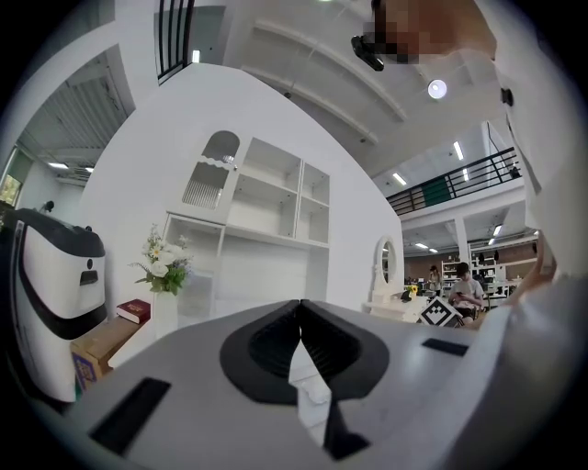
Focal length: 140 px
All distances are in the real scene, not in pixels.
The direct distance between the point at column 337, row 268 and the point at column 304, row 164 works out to 0.95 m.
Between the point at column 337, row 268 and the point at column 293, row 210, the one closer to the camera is the point at column 293, row 210.
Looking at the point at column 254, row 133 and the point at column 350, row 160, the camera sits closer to the point at column 254, row 133.
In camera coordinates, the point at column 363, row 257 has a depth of 1.46 m.
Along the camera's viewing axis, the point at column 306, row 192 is 1.27 m out.
